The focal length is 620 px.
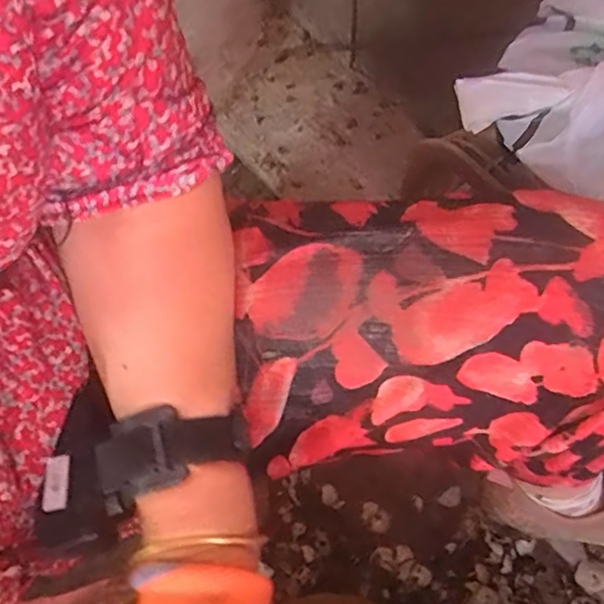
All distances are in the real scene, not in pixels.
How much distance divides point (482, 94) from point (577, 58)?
83mm

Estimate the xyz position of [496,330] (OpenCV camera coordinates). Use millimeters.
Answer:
(79, 12, 243)

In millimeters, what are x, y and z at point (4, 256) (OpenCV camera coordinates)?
(-113, -17, 258)

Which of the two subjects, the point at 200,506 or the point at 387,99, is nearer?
the point at 200,506

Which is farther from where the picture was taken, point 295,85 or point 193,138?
point 295,85

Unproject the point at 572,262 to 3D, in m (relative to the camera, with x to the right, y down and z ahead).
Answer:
(0.105, -0.015, 0.229)

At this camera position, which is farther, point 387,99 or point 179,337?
point 387,99

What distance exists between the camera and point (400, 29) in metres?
0.872

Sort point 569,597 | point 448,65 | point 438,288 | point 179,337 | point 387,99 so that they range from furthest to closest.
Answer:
point 387,99, point 448,65, point 569,597, point 179,337, point 438,288

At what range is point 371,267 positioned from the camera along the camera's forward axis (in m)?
0.275

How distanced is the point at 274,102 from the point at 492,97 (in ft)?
2.313

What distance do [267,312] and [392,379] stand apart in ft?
0.228

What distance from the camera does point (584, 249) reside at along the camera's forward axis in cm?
22.8

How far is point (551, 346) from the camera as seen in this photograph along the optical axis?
0.234m

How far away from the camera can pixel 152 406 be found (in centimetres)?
28.2

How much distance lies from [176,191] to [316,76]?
2.534ft

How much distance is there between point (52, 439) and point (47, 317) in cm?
5.8

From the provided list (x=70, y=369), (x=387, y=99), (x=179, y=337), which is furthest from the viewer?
(x=387, y=99)

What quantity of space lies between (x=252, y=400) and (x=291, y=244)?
0.081m

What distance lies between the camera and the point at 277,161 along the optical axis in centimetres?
93.0

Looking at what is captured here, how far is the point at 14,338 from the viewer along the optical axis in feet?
0.990

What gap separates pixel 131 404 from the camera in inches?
11.31

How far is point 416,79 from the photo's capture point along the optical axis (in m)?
0.905
